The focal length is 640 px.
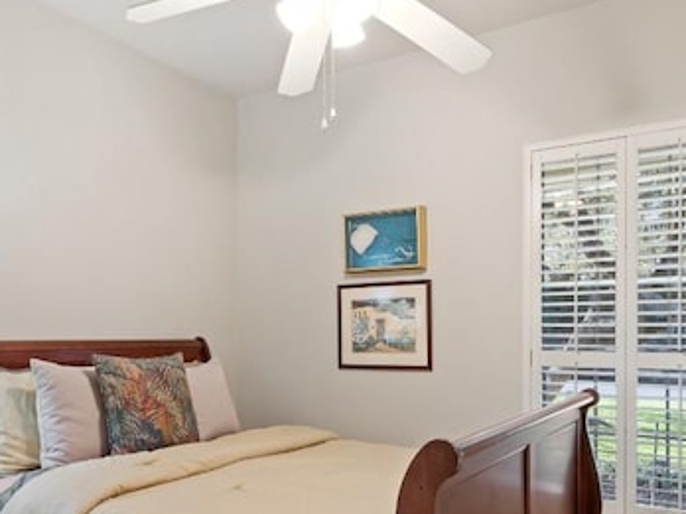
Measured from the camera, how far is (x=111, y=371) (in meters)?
2.76

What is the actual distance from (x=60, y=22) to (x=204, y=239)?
1.45 m

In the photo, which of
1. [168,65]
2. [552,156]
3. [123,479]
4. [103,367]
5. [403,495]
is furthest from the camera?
[168,65]

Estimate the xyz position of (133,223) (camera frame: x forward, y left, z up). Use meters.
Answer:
(3.71, 1.22, 0.19)

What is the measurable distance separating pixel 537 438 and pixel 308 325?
2.19 metres

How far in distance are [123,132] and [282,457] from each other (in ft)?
6.86

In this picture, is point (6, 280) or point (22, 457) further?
point (6, 280)

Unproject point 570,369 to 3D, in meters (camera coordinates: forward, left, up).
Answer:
(3.16, -1.12, -0.56)

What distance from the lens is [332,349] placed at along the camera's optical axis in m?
3.93

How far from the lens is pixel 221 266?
14.1 feet

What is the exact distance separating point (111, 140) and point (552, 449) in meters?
2.79

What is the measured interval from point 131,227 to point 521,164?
7.18 feet

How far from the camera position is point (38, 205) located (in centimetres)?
319

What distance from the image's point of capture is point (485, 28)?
11.6 ft

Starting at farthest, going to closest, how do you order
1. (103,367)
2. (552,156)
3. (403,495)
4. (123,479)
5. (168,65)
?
(168,65), (552,156), (103,367), (123,479), (403,495)

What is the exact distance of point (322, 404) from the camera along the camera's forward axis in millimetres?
3934

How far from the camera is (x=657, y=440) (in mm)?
2916

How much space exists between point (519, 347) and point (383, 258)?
3.09 feet

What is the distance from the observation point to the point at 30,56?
321cm

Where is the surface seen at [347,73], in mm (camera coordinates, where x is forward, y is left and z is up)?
(4024, -24, 1099)

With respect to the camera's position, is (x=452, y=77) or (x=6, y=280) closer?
(x=6, y=280)

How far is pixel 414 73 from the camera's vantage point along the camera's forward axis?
3794 millimetres
